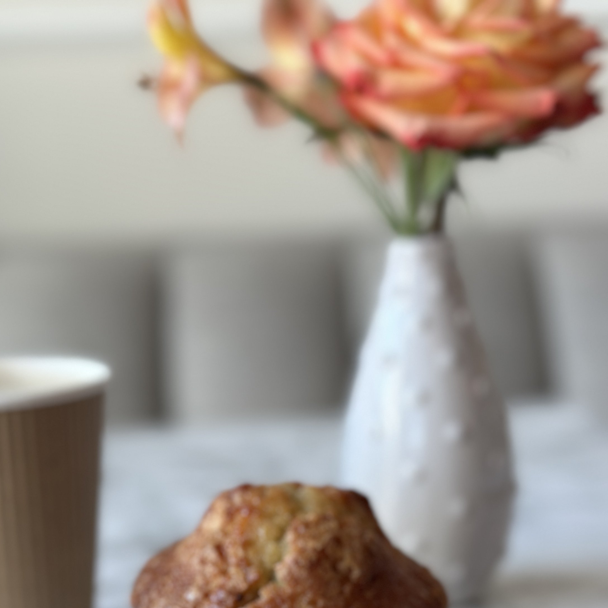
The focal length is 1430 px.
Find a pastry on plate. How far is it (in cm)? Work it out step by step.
Pixel: (287, 581)
Edge pixels: (140, 576), (441, 587)
Apparent span = sqrt((441 - 140)^2 + (587 - 576)^2) = 301 px
True span ≈ 9.3 cm
Depth = focal length * true span / apparent span = 1430 * 9.3 / 301 = 44.2 cm
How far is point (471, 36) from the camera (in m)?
0.46
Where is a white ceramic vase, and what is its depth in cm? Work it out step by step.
Pixel: (430, 422)
Edge pixels: (403, 238), (453, 600)
Apparent span = sqrt((453 - 403)^2 + (600 - 238)^2) = 365 px
True span ≈ 13.0 cm
Depth = focal length * true span / apparent span = 1430 * 13.0 / 365 = 50.9 cm
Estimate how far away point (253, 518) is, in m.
0.45
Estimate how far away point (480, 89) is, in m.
0.46
